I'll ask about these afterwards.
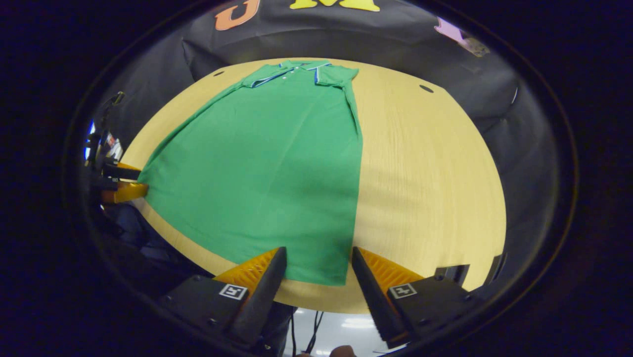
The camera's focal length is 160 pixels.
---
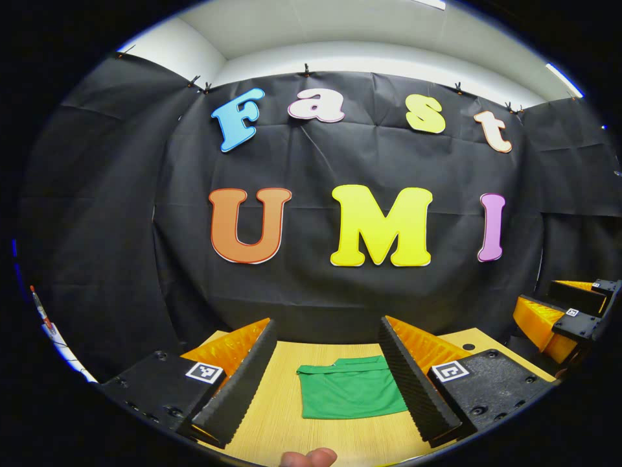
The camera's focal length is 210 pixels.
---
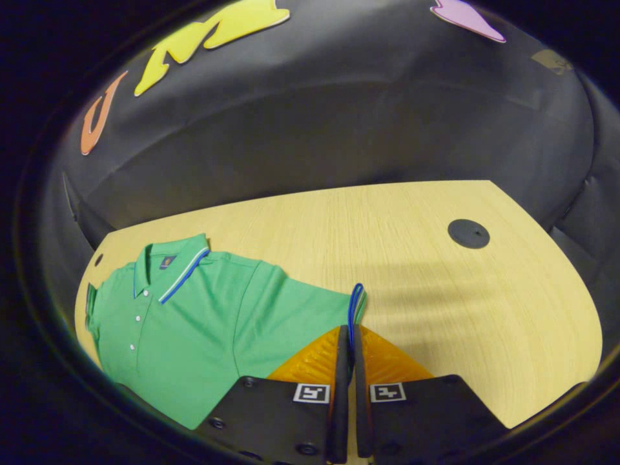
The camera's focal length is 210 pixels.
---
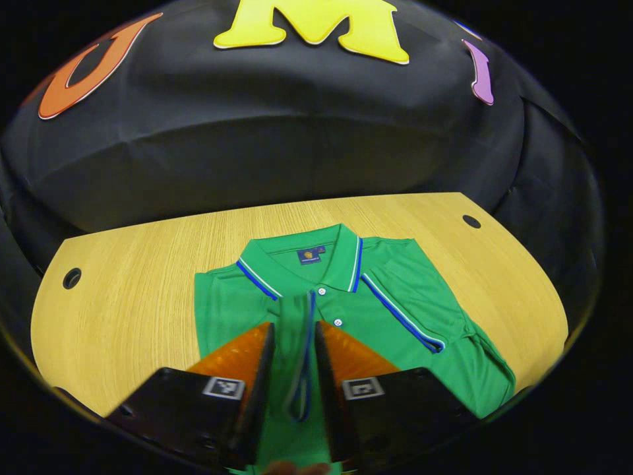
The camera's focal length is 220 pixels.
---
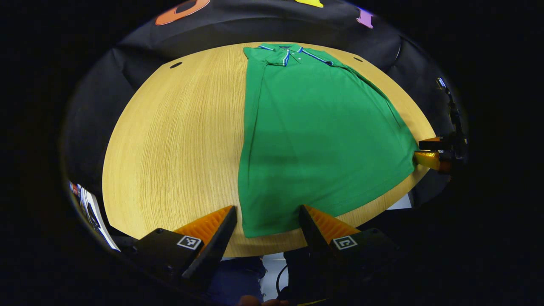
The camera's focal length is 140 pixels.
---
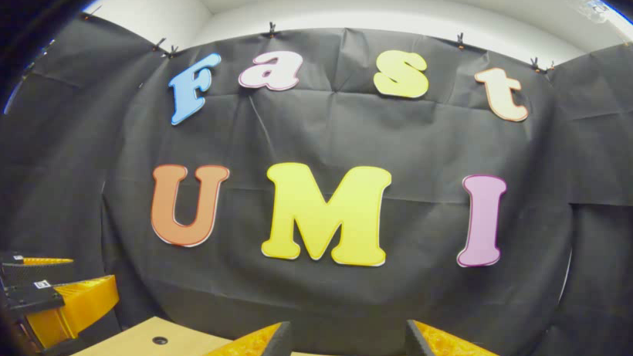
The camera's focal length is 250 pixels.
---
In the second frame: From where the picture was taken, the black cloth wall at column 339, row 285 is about 65 cm away.
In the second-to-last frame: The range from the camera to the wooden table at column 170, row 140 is 17 cm.
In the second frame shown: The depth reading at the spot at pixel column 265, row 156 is 67 cm.
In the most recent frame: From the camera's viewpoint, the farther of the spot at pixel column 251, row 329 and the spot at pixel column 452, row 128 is the spot at pixel column 452, row 128.
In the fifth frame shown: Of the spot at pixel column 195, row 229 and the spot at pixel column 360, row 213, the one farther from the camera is the spot at pixel column 360, row 213.
